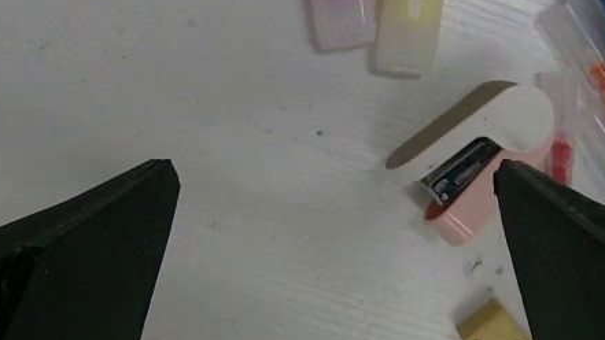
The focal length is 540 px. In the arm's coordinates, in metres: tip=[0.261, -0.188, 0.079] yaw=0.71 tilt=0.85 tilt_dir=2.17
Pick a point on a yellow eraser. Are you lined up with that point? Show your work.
Yellow eraser: at (491, 333)
Spot straight below the gripper: (321, 144)
Error right in the image ≈ 0.068 m
Error up in the image ≈ -0.080 m
Image right, in the arm's axes = (cos(yaw), sin(yaw)) = (cos(0.71), sin(0.71)) = (0.758, 0.652)
Image up, in the arm's axes = (-sin(yaw), cos(yaw)) = (-0.652, 0.758)
Move = error right × image right + error up × image up = 0.068 × (0.758, 0.652) + (-0.080) × (-0.652, 0.758) = (0.104, -0.016) m
Target = tip + move = (0.261, -0.188) + (0.104, -0.016) = (0.365, -0.204) m
Length of the move = √(0.104² + (-0.016)²) = 0.105 m
Lined up (within 0.02 m)? 0.105 ≥ 0.02, so no
